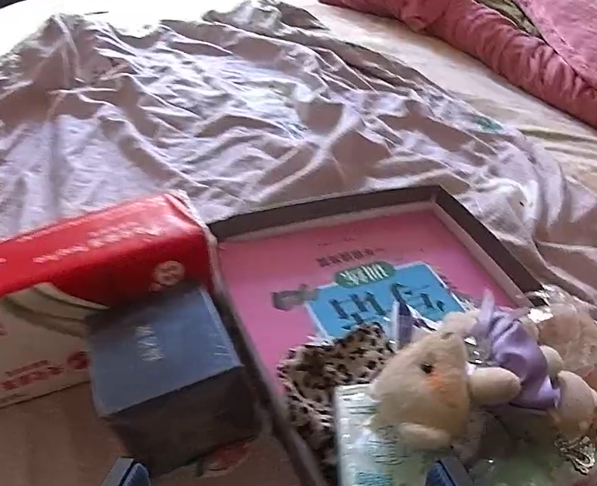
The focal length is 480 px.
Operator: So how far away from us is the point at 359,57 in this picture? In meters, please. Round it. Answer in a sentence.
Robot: From where the picture was taken, the point at 359,57 is about 0.74 meters away.
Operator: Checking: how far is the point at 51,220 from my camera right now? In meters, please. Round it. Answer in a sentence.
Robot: In camera coordinates, the point at 51,220 has a depth of 0.40 meters.
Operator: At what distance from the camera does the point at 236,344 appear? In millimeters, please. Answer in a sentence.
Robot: In camera coordinates, the point at 236,344 has a depth of 276 millimeters.
